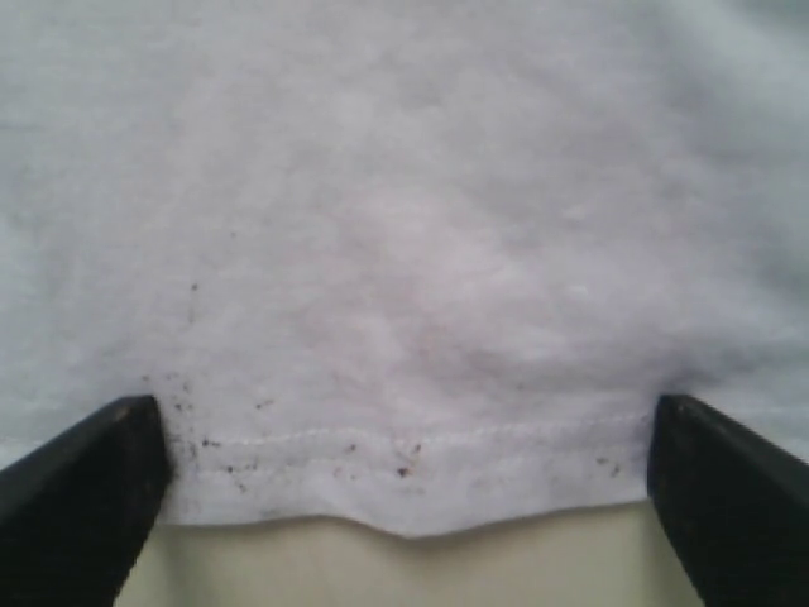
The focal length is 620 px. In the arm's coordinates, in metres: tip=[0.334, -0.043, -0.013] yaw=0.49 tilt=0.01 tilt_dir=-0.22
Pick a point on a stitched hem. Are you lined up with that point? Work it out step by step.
Stitched hem: at (405, 443)
Where the gripper would land: (410, 432)
Offset right in the image ≈ -0.001 m
Offset up in the image ≈ -0.003 m
Image right, in the arm's axes = (cos(yaw), sin(yaw)) = (cos(0.49), sin(0.49)) = (0.882, 0.471)
Image up, in the arm's axes = (-sin(yaw), cos(yaw)) = (-0.471, 0.882)
Move = offset right × image right + offset up × image up = -0.001 × (0.882, 0.471) + (-0.003) × (-0.471, 0.882) = (0.001, -0.003) m
New position = tip + move = (0.334, -0.043) + (0.001, -0.003) = (0.335, -0.046) m
Distance to move = √(0.001² + (-0.003)²) = 0.003 m
Lined up (within 0.02 m)? 0.003 < 0.02, so yes
